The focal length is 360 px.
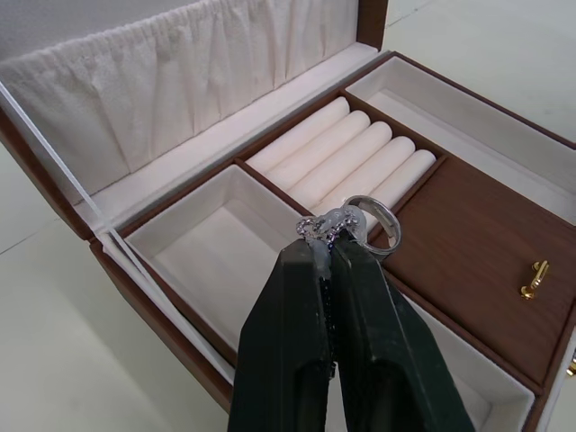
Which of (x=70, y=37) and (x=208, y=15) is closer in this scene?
(x=70, y=37)

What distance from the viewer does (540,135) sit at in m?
0.21

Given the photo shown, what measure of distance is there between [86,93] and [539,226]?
0.662ft

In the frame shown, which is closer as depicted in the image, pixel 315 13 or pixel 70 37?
pixel 70 37

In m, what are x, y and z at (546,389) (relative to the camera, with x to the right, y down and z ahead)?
(0.087, 0.058, 0.118)

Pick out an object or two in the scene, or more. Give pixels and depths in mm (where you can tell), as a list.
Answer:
- gold handle [535, 279]: 143 mm
- small silver ring [372, 220]
- cream ring rolls [346, 157]

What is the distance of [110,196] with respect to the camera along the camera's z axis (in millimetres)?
154

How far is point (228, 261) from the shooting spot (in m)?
0.16

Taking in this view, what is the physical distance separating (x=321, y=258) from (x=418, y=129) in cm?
19.2

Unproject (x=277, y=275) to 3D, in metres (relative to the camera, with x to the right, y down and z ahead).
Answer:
(-0.002, 0.012, 0.075)

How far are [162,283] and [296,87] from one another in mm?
144

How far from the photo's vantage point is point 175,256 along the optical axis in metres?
0.16

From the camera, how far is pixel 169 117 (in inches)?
6.67

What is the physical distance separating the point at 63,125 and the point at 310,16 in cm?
15.5

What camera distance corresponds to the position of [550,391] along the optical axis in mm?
119

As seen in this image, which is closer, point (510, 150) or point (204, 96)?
point (204, 96)

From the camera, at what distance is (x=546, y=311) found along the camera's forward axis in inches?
5.39

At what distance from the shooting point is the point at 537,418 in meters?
0.11
